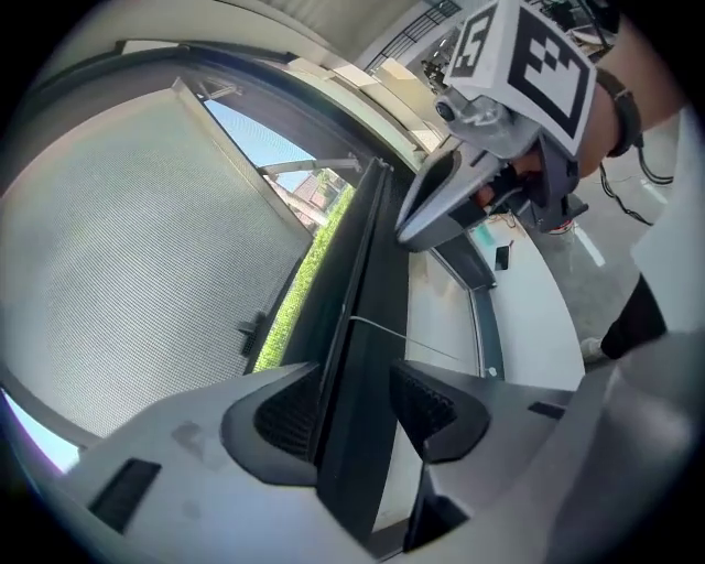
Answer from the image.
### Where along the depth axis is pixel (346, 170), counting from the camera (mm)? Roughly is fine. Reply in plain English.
The depth of pixel (346, 170) is 408 millimeters.

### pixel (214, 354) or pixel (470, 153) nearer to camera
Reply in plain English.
Of pixel (214, 354) and pixel (470, 153), the one in front from the camera's view is pixel (470, 153).

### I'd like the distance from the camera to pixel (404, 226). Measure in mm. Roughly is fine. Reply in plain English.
The camera's distance to pixel (404, 226) comes out to 133 millimeters.

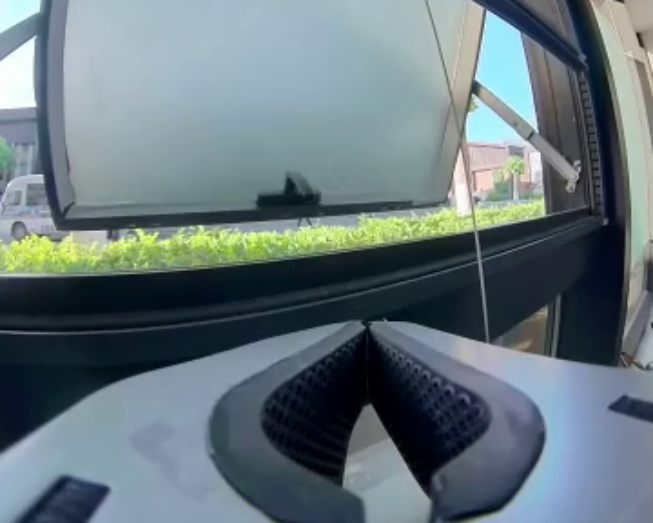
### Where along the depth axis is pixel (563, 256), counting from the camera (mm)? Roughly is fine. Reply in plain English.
The depth of pixel (563, 256) is 269 millimeters.

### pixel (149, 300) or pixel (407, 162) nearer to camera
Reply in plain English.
Of pixel (149, 300) and pixel (407, 162), the one in front from the camera's view is pixel (149, 300).

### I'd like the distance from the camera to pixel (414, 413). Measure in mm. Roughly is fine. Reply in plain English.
The camera's distance to pixel (414, 413) comes out to 89 millimeters.

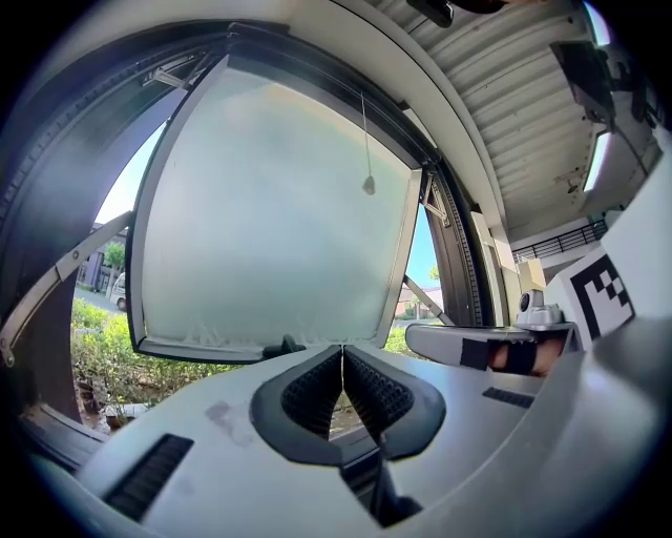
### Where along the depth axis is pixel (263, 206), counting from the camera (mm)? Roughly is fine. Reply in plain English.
The depth of pixel (263, 206) is 348 millimeters.

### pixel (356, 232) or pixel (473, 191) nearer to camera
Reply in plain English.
Of pixel (356, 232) and pixel (473, 191), the one in front from the camera's view is pixel (356, 232).

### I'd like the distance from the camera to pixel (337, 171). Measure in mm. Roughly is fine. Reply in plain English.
The camera's distance to pixel (337, 171) comes out to 437 millimeters.

